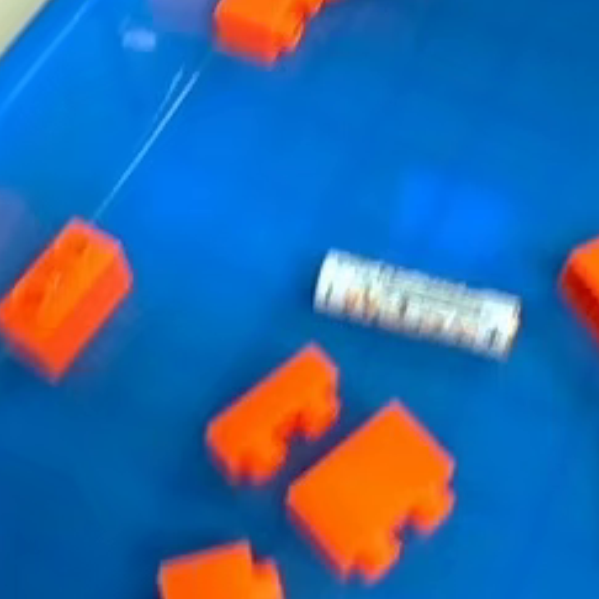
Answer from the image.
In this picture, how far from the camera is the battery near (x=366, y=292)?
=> 0.220 meters.
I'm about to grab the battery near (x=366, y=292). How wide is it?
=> 0.014 meters.
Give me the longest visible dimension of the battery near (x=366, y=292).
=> 0.044 meters.
